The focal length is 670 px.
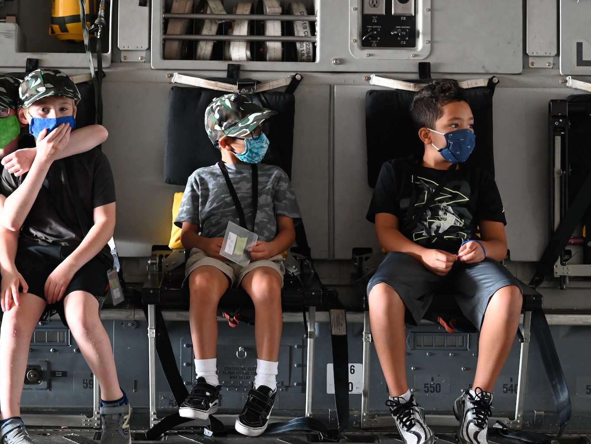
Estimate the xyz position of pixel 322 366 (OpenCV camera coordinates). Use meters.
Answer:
(0.13, 0.67, 3.11)

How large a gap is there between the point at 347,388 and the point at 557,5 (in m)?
2.35

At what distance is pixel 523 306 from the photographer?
2.81 m

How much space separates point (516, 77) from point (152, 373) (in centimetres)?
243

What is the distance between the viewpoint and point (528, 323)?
291 centimetres

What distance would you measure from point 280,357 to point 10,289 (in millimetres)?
1256

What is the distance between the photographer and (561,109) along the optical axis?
3.49 m

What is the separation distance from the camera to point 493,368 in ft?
8.60

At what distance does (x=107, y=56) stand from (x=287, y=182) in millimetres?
1214

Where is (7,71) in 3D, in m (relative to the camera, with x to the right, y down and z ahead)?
(-1.50, -0.78, 3.38)

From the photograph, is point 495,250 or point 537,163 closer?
point 495,250

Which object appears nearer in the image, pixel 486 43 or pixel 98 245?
pixel 98 245

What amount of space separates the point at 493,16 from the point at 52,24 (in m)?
2.38

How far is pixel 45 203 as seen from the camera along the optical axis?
270cm

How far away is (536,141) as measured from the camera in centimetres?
363

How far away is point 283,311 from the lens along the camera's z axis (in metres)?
2.97

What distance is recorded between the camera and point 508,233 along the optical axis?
358 cm

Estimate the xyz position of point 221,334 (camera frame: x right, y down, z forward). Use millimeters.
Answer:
(-340, 514, 3037)

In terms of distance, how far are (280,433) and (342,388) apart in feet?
1.05

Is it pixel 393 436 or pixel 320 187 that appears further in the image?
pixel 320 187

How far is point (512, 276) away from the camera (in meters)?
2.74
